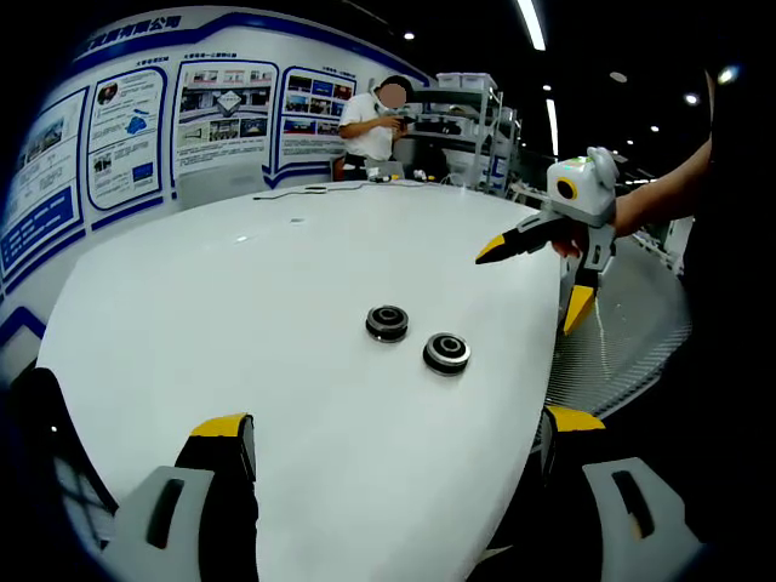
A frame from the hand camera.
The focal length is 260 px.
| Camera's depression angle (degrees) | 30° |
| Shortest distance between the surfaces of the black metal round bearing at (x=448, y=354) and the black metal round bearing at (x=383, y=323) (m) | 0.028 metres |
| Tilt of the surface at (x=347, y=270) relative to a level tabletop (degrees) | 0° |
